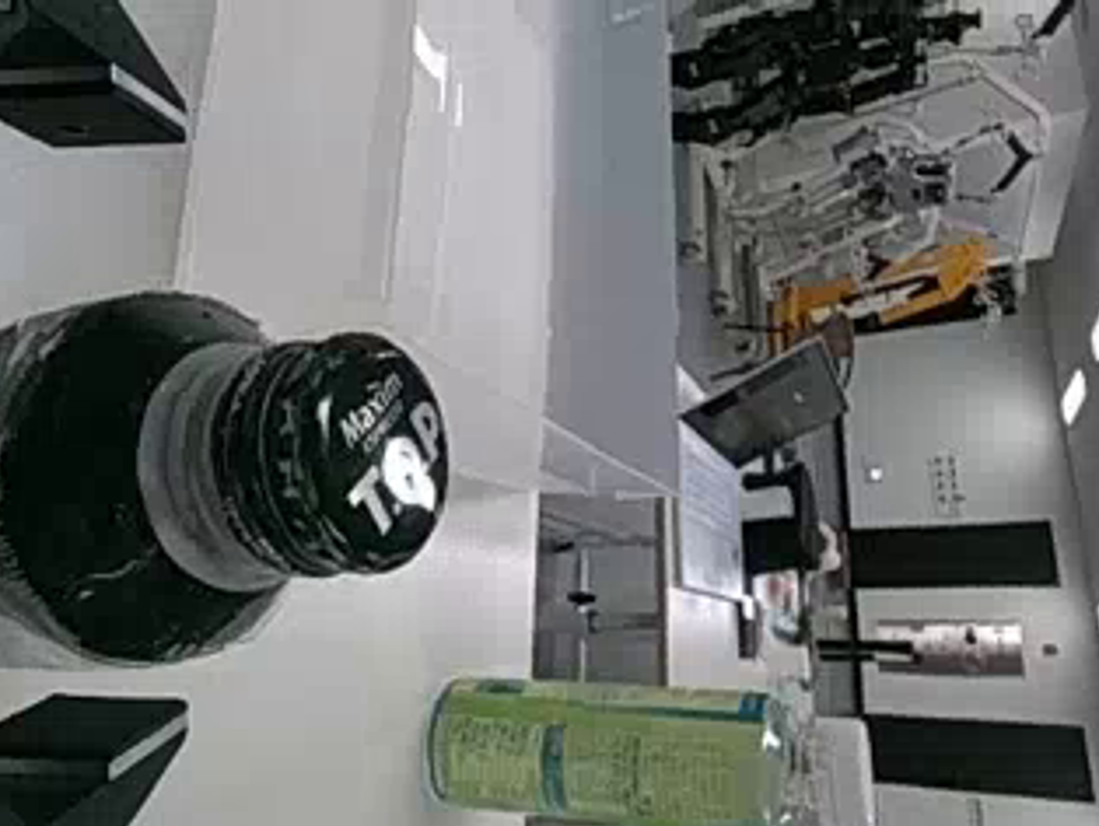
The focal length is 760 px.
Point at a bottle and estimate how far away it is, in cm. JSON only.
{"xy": [173, 463], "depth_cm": 11.1}
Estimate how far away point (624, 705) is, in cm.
30.9
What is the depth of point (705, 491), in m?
1.194
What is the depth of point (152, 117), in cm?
13.9
